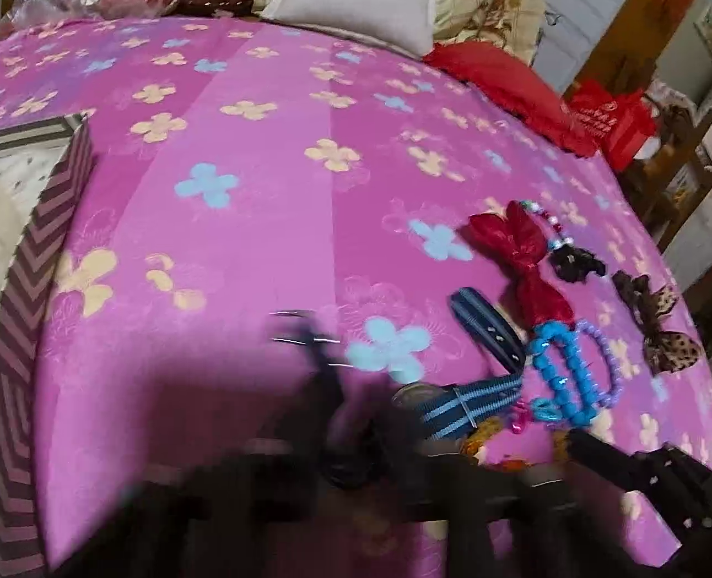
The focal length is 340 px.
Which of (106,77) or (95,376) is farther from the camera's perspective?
(106,77)

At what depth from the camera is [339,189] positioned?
204 mm

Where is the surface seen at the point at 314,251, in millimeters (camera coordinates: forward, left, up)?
(169, 21, 19)

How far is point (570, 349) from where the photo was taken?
0.18m

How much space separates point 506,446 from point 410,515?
10.1cm

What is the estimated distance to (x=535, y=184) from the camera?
0.35 meters

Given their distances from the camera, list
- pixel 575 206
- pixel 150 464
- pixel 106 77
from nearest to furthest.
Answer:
pixel 150 464 < pixel 106 77 < pixel 575 206

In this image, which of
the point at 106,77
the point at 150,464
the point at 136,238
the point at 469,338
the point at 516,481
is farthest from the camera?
the point at 106,77

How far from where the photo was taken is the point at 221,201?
167 mm

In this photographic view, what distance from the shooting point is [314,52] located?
369 millimetres

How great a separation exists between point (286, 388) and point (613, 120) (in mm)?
1309

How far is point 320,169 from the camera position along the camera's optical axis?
21.1 cm

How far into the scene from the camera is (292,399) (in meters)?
0.12

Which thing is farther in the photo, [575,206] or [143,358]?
[575,206]

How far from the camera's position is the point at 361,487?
111 mm

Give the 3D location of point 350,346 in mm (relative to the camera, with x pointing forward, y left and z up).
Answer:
(145, 2, -25)

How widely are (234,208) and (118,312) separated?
0.08m

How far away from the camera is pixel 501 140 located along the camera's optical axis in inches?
15.25

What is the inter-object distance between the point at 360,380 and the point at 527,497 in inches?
3.44

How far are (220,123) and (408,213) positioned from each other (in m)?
0.15

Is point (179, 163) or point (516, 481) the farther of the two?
point (179, 163)

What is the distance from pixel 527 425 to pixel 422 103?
0.36 m

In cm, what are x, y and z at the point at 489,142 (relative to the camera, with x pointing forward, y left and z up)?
(36.4, -16.3, 17.9)
